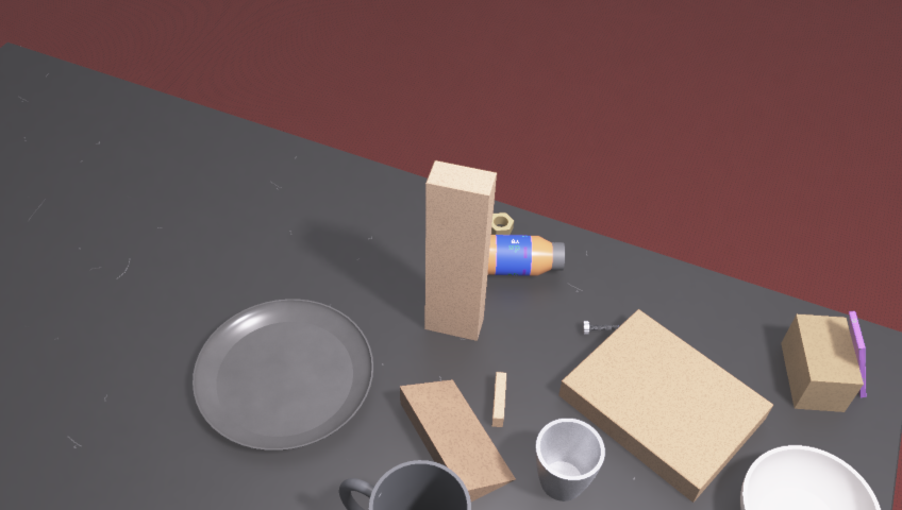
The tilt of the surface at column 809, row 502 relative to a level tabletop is 0°.
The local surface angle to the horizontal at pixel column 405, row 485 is 90°.
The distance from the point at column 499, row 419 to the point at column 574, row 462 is 8.0 centimeters.
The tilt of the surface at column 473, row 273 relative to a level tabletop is 90°.
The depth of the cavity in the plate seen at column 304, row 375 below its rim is 1.2 centimeters.
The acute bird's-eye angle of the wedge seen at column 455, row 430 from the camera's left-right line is 61°.
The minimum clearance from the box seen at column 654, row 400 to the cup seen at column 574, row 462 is 4.1 centimeters.
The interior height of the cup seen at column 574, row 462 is 5.8 centimeters.
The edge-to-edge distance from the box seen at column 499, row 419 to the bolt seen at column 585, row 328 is 9.9 centimeters.
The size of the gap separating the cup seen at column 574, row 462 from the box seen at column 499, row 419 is 5.1 centimeters.
